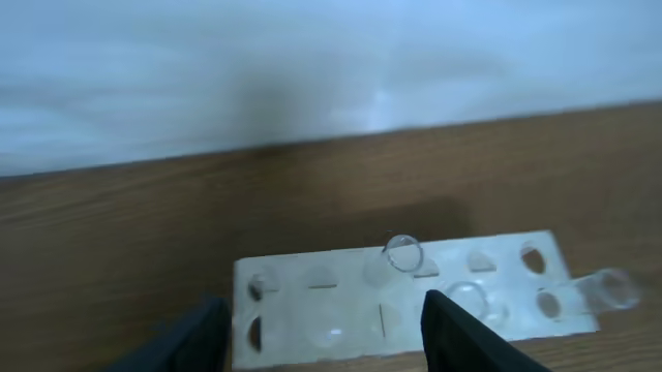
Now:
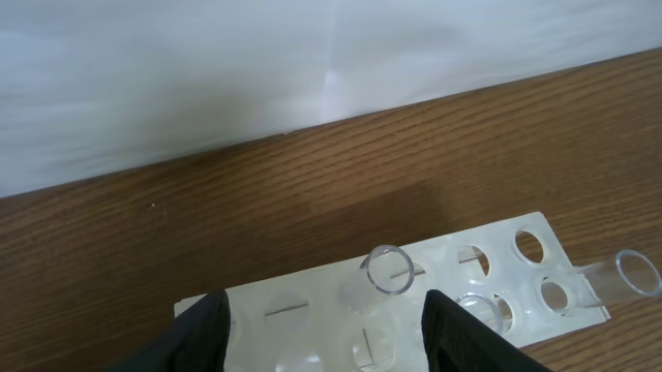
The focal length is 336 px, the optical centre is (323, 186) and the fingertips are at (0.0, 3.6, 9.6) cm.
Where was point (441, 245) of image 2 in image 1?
[454, 248]
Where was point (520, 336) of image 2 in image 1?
[513, 332]
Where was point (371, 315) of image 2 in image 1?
[388, 293]
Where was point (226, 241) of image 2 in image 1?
[272, 224]
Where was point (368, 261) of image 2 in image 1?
[388, 246]
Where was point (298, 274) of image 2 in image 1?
[331, 252]
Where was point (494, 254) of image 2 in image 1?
[500, 262]
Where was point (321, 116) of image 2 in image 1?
[367, 127]
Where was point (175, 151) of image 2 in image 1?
[241, 143]
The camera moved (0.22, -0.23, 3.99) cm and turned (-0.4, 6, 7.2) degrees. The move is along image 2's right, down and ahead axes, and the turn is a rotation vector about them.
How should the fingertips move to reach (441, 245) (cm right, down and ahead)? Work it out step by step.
Match in image 1: (454, 248)
Lens distortion: small
With the camera's turn undone = (454, 248) rotated by (0.4, -6, -7.2) degrees = (421, 229)
Parallax in x = 421 - 441 = -20 px
Pixels from centre = 421 - 323 = 98 px
Depth = (focal length * move right - pixels from centre * move ahead) / parallax = (336 * 0.22 - 98 * 3.99) / (-20) = (73.92 - 391.02) / (-20) = -317.1 / (-20) = 15.9 cm
Right of the camera = (x - centre x) * depth / focal length = (441 - 323) * 15.9 / 336 = 5.6 cm
Down from the camera = (y - centre y) * depth / focal length = (245 - 186) * 15.9 / 336 = 2.8 cm
Offset = (right, down, depth) - fingertips = (5.6, 2.8, 15.9) - (0.0, 3.6, 9.6) = (5.6, -0.8, 6.3) cm
Between the fingers? no
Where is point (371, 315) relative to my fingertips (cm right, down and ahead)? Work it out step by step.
Match in image 1: (388, 293)
Lens distortion: small
With the camera's turn undone = (388, 293) rotated by (0.4, -6, -7.2) degrees = (365, 282)
Parallax in y = 282 - 315 = -33 px
Pixels from centre = 282 - 186 = 96 px
Depth = (focal length * move down - pixels from centre * move ahead) / parallax = (336 * (-0.23) - 96 * 3.99) / (-33) = (-77.28 - 383.04) / (-33) = -460.32 / (-33) = 13.9 cm
Right of the camera = (x - centre x) * depth / focal length = (371 - 323) * 13.9 / 336 = 2.0 cm
Down from the camera = (y - centre y) * depth / focal length = (315 - 186) * 13.9 / 336 = 5.3 cm
Offset = (right, down, depth) - fingertips = (2.0, 5.3, 13.9) - (0.0, 3.6, 9.6) = (2.0, 1.7, 4.3) cm
Between the fingers? no
